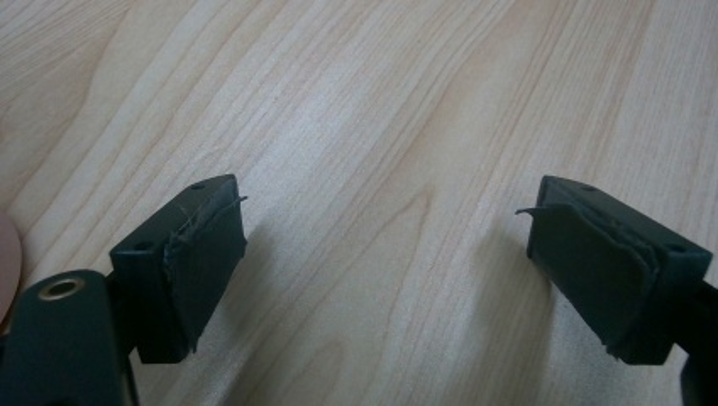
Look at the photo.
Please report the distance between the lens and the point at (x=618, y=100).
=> Roughly 4.9 in
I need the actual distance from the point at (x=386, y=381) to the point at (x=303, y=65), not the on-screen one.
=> Roughly 4.1 in
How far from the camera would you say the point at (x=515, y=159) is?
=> Roughly 4.5 in
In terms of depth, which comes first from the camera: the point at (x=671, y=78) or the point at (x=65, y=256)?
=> The point at (x=65, y=256)
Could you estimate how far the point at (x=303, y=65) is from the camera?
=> Roughly 5.1 in
